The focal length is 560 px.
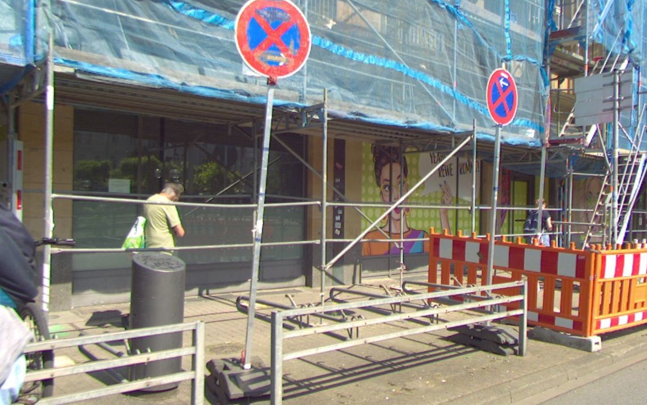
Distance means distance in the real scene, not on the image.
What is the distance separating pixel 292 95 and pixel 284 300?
118 inches

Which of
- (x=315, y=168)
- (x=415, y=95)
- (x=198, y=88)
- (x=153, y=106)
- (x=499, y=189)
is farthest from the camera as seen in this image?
(x=499, y=189)

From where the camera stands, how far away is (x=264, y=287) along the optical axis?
9.23m

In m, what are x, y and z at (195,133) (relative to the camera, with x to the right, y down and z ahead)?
(-1.95, -1.00, 8.51)

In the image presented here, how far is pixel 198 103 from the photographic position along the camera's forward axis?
6.81 meters

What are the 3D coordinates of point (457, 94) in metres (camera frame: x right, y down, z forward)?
(2.14, -1.66, 9.02)

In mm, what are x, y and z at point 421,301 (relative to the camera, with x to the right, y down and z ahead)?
(1498, 1467, 8611)

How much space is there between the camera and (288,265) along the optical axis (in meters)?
9.55

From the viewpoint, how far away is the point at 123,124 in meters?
7.77

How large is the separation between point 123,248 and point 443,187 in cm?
814

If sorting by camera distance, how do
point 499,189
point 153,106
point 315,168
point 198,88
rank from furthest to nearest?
1. point 499,189
2. point 315,168
3. point 153,106
4. point 198,88

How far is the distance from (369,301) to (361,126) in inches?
102

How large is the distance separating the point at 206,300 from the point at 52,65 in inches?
150

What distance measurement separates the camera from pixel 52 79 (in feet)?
18.9

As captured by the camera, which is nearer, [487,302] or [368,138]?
[487,302]

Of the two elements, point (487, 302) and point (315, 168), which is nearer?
point (487, 302)

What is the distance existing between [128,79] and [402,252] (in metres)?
7.18

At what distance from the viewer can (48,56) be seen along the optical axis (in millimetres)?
5016

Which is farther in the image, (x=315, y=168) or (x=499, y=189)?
(x=499, y=189)

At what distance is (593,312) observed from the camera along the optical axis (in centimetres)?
811

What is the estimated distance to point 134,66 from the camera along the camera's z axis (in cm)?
568

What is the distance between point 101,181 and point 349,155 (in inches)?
175

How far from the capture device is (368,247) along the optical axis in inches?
427
